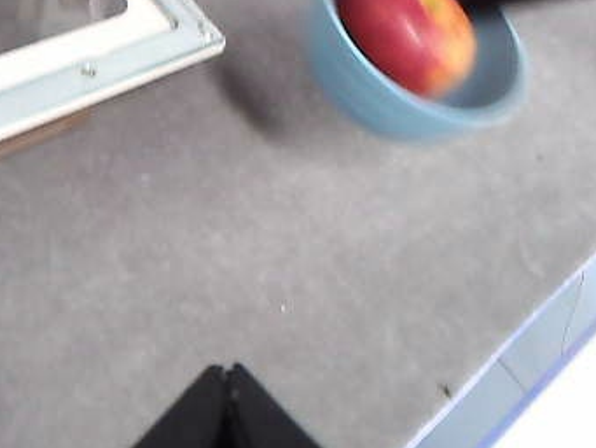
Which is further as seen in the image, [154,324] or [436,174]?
[436,174]

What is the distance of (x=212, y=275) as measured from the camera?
1.345ft

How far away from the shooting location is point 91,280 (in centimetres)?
38.0

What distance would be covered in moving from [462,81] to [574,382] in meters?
0.184

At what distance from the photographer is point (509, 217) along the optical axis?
0.522m

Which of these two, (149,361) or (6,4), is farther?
(6,4)

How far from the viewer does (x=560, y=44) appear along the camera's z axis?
0.642m

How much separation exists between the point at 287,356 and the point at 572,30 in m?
0.402

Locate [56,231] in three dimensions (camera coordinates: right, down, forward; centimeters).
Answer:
(-12.0, 0.4, 38.6)

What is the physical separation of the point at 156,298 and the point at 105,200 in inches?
2.35

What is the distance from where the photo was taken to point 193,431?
104mm

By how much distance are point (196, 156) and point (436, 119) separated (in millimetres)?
131

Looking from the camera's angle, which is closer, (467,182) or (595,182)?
(467,182)

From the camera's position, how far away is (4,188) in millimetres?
385

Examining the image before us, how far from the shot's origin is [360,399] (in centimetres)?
41.0

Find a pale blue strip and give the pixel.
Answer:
[560,335]

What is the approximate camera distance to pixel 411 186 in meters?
0.501

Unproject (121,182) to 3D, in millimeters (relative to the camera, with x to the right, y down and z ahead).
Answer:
(-94, -22, 415)
